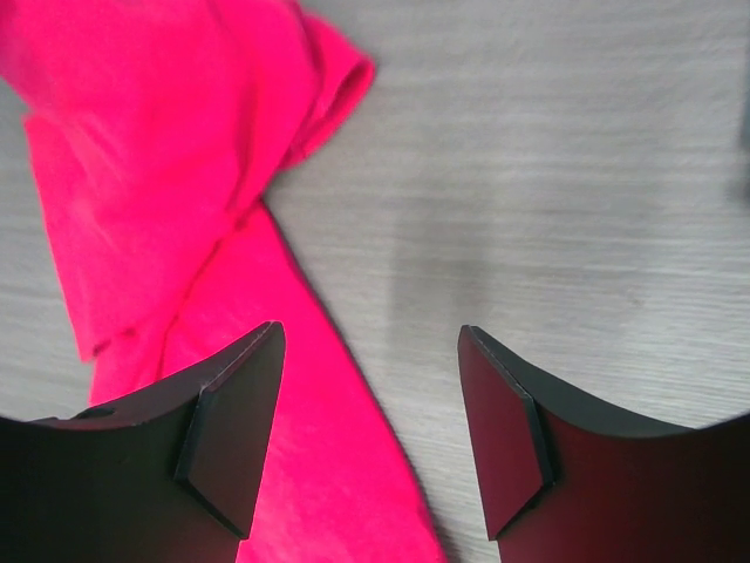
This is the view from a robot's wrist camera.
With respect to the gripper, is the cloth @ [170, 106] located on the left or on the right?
left

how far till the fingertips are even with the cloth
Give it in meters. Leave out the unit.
0.140

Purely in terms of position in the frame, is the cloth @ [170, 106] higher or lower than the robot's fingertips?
higher

